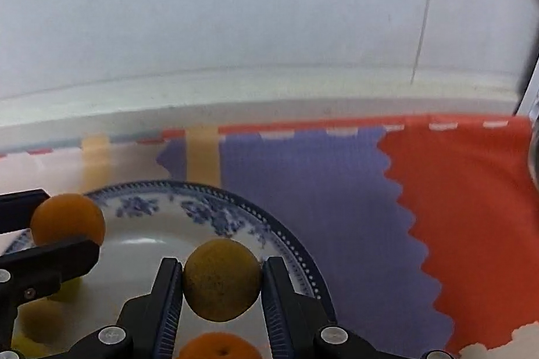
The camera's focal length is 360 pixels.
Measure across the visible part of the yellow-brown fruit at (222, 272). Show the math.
True size ≈ 2.8 cm
Edges: (222, 237), (222, 322)
Size in the image = 322 - 237 = 85 px
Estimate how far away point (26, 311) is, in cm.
16.9
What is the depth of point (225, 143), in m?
0.267
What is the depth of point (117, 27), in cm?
23.1
